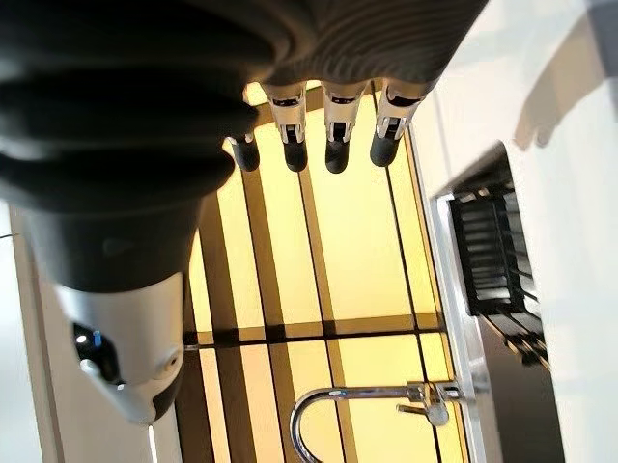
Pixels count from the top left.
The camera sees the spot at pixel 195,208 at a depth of 6 centimeters.
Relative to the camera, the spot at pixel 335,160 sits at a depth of 17 centimeters.
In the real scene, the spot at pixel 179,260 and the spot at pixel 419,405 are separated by 56 centimeters, point to point.
